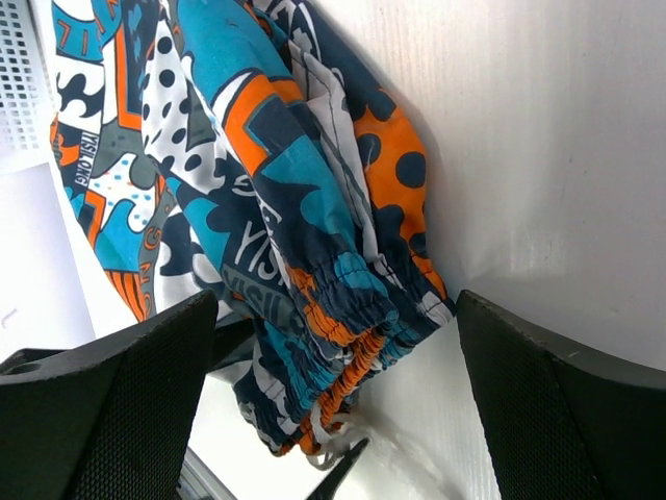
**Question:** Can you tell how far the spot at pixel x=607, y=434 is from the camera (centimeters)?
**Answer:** 7 cm

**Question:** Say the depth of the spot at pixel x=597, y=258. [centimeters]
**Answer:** 11 cm

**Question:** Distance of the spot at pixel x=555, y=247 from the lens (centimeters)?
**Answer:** 12 cm

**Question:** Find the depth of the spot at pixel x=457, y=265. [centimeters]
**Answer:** 15 cm

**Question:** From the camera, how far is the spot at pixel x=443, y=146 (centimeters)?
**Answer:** 14 cm

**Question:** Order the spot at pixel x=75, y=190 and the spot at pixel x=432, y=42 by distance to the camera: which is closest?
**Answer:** the spot at pixel x=432, y=42

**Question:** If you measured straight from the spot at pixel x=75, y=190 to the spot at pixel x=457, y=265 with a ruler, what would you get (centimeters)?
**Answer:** 36 cm

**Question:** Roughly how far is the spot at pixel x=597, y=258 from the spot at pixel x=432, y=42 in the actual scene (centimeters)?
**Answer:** 8 cm

